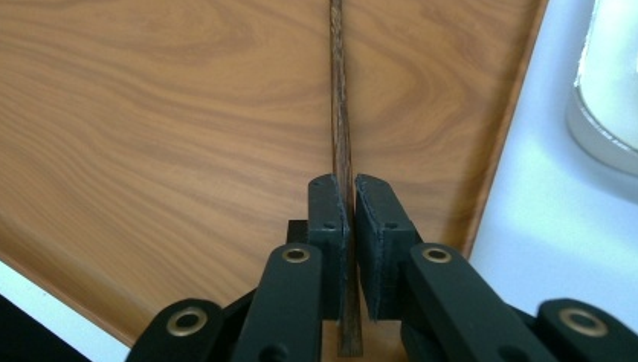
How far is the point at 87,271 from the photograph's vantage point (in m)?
0.127

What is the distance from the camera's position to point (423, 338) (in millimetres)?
67

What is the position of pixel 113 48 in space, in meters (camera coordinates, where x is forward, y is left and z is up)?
(0.178, 0.111, 0.072)

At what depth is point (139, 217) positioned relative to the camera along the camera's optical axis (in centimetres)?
13.5

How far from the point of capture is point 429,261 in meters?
0.068

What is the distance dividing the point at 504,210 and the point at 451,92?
0.183ft

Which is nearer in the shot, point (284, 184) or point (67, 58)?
point (284, 184)

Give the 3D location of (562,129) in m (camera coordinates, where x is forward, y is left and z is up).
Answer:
(0.137, -0.101, 0.022)

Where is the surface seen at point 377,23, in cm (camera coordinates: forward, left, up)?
(16.8, -3.0, 8.0)

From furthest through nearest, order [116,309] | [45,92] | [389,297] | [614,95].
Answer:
[45,92], [614,95], [116,309], [389,297]

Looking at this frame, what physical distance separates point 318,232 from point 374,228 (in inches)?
0.53

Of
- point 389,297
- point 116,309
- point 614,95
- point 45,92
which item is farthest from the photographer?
point 45,92

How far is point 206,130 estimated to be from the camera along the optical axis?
149 millimetres

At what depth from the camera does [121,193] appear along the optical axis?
0.460 ft

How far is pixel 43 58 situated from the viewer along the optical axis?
17.9cm

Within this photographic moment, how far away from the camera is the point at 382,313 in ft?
0.259

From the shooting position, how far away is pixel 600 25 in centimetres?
15.9

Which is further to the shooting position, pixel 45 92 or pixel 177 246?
pixel 45 92

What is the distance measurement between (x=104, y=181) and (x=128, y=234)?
0.030 meters

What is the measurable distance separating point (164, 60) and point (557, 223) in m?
0.192

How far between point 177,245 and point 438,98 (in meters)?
0.125

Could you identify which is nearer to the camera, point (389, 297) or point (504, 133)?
point (389, 297)

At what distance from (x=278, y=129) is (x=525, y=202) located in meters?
0.103
